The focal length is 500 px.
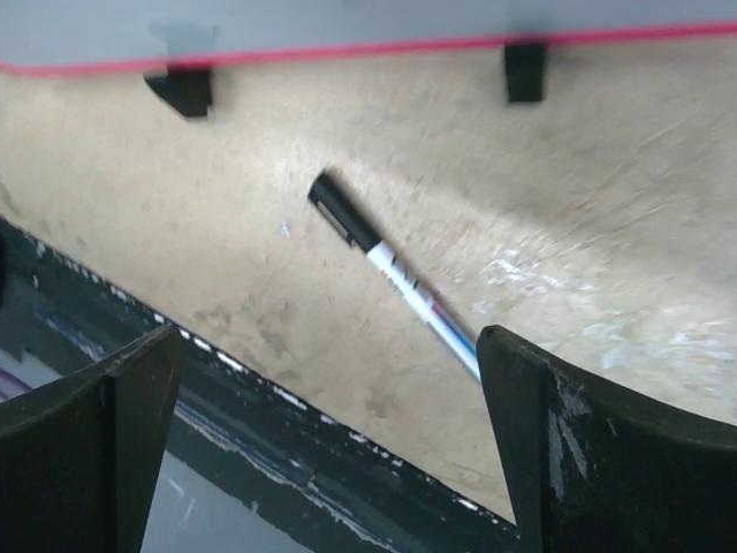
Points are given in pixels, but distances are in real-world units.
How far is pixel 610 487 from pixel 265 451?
271 mm

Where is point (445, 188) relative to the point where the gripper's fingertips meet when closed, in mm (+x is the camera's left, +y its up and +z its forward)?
(-44, 65, 67)

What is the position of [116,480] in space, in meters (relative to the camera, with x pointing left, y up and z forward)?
(0.052, -0.042, 0.098)

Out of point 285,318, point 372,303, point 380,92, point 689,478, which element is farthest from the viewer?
point 285,318

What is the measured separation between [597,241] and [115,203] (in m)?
0.262

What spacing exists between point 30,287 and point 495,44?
35.8cm

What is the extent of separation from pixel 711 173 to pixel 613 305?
58 millimetres

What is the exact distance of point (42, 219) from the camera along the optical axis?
32.8cm

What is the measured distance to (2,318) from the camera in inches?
15.15

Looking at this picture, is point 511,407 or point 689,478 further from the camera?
point 511,407

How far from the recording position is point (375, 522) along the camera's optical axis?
0.985ft

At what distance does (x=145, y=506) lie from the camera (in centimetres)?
11.4

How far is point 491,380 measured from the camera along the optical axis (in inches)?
5.52

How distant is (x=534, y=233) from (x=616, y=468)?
0.452 feet

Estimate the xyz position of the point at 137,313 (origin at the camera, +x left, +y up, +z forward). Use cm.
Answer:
(15.3, -2.5, 32.0)

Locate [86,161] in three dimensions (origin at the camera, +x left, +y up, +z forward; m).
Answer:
(0.170, 0.069, 0.290)

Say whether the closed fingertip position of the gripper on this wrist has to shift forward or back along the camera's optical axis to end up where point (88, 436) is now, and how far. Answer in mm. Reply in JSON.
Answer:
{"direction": "back", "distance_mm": 61}

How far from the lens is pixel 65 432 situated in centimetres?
7.8

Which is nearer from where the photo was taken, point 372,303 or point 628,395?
point 628,395

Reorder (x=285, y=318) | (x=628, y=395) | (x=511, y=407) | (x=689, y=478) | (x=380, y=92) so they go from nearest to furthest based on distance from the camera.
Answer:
1. (x=689, y=478)
2. (x=628, y=395)
3. (x=511, y=407)
4. (x=380, y=92)
5. (x=285, y=318)

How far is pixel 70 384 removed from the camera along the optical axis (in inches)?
3.66

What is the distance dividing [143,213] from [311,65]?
0.141 meters

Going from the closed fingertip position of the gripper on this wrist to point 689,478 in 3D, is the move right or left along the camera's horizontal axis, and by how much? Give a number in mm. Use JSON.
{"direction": "right", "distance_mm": 52}

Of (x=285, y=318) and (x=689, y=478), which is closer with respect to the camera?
(x=689, y=478)

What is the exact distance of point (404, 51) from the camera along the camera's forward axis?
19.8 centimetres

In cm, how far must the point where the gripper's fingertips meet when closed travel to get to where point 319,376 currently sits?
13.7

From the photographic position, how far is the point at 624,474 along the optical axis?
0.078m
